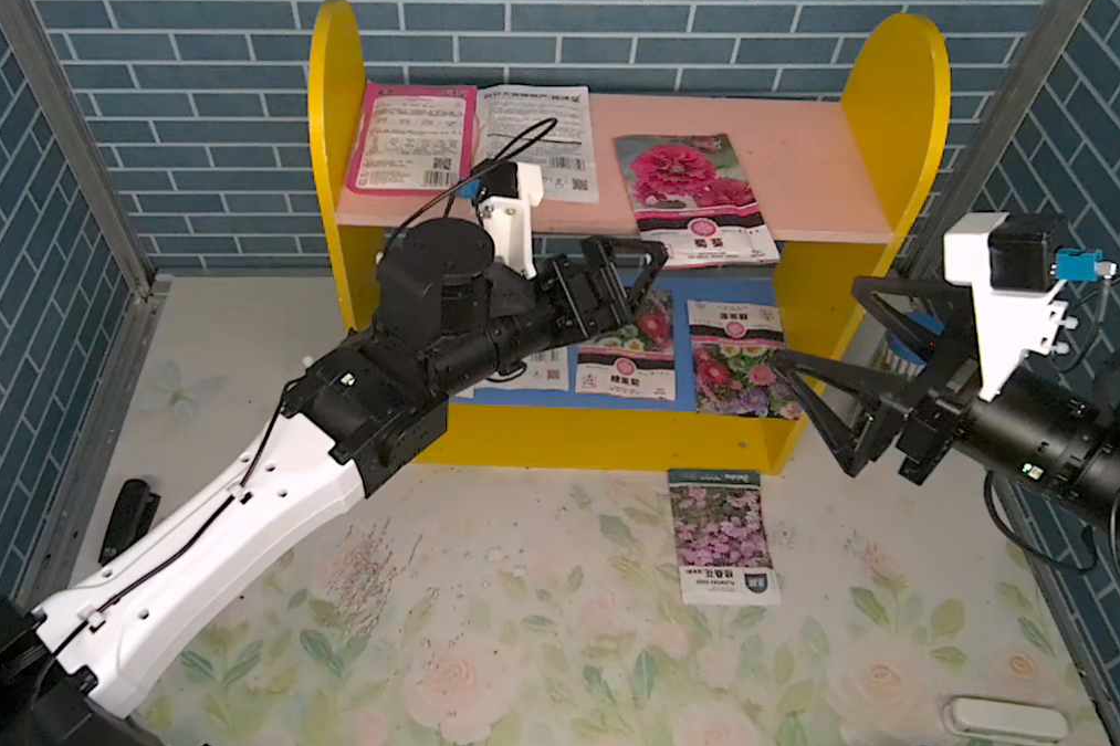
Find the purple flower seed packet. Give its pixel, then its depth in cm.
(724, 554), 94.1 cm
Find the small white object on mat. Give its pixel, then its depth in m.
(1022, 722), 0.806 m
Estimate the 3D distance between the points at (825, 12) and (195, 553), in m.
0.90
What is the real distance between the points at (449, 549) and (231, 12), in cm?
67.6
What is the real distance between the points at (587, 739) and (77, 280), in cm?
87.5
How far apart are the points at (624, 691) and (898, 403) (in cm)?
55.6
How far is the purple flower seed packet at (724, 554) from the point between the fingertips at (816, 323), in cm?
50.6
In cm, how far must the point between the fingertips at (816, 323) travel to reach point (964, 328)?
8.5
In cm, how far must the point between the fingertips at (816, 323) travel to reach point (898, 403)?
10.6
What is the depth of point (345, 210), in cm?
71.6
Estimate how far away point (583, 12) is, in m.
0.95
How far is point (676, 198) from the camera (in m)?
0.73
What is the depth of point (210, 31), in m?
0.97
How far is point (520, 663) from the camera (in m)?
0.87
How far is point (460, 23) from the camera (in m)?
0.97
